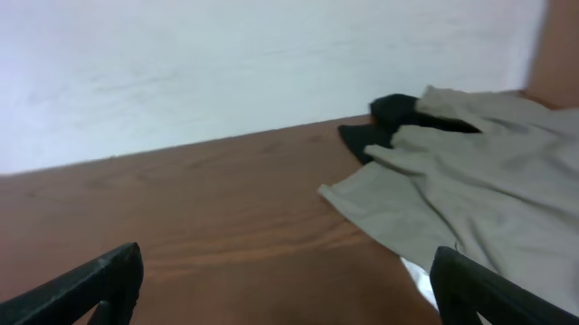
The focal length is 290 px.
Question: Looking at the gripper, is the cloth at (473, 192) off to its left or its right? Format: JSON
Answer: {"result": "right"}

Question: I need the approach-axis distance from the fingertips to the cloth at (473, 192). (in inches) Format: JSON
Answer: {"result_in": 7.3}

